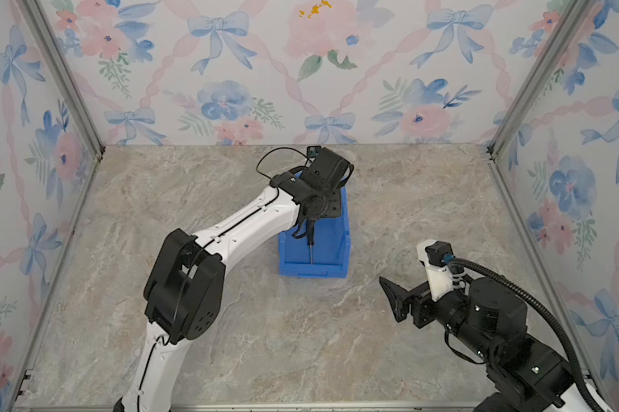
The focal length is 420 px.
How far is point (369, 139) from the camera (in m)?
1.244
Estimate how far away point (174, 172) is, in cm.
117.4
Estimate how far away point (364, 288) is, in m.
0.955
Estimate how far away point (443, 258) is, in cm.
62.7
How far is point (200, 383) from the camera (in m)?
0.826
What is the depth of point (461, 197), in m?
1.115
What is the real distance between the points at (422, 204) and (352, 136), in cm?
28.7
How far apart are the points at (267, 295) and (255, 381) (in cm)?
18.5
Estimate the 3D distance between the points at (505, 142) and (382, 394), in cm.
80.7
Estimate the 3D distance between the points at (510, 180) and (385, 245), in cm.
47.6
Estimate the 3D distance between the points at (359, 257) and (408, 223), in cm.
17.0
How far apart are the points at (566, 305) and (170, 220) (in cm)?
97.4
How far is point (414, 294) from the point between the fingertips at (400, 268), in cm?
10.1
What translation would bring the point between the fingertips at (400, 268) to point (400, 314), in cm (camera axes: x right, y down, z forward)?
-2.5, 6.1, -8.0
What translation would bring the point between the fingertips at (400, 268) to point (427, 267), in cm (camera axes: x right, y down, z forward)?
0.7, -2.1, -11.1
